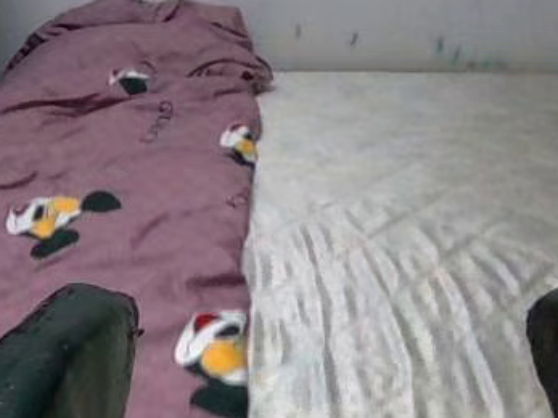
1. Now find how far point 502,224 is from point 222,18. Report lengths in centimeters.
75.7
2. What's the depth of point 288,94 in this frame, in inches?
50.8
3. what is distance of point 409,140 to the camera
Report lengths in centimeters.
107.4
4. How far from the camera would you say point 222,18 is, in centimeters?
133.5
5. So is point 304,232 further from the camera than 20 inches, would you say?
yes
